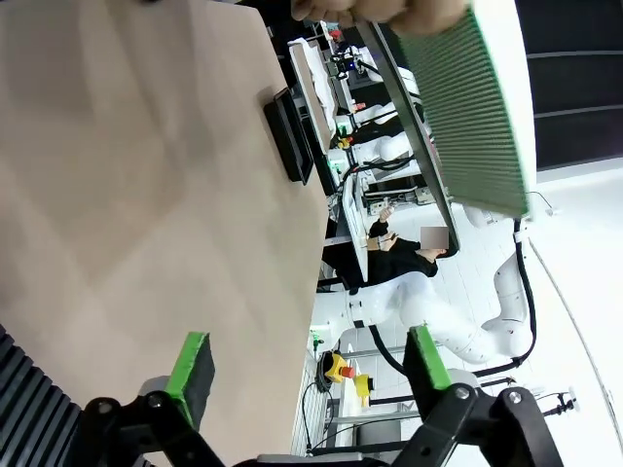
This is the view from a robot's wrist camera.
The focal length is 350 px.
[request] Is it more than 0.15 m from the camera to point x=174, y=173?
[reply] yes
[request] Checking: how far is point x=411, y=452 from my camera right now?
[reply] 0.073 m
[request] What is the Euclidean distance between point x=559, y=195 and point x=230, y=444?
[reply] 4.776 m
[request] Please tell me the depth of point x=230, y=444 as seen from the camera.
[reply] 0.316 m
